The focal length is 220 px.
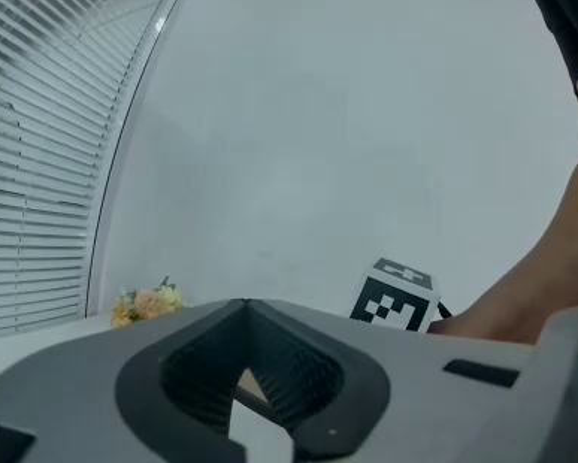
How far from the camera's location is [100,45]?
0.26 m

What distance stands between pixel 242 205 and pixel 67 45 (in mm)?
587

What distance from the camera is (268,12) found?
2.077 feet

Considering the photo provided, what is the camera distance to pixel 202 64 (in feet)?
1.95

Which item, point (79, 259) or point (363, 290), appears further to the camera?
point (79, 259)

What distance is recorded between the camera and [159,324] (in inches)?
3.01

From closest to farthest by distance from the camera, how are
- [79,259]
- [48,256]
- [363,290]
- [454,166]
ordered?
[363,290], [48,256], [79,259], [454,166]

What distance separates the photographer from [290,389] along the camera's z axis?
0.08m

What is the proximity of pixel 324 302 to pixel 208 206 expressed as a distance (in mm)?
450

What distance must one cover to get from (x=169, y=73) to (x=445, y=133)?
828 mm

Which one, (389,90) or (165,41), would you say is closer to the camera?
(165,41)

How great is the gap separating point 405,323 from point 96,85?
24.33 inches

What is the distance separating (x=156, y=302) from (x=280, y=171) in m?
0.48

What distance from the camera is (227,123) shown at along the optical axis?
26.00 inches

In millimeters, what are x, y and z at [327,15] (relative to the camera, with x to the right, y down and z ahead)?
(179, -784, 608)

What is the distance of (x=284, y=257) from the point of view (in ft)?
2.14

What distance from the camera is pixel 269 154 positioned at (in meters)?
0.65

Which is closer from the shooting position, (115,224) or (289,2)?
(115,224)

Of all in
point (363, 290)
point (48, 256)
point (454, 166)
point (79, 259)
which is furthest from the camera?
point (454, 166)

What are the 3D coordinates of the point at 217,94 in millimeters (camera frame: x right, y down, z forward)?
(-242, -474, 662)

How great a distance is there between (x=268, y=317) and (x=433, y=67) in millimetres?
882

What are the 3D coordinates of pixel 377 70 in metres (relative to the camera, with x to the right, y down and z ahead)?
(0.301, -0.494, 0.594)

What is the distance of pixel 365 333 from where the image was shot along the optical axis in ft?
0.26
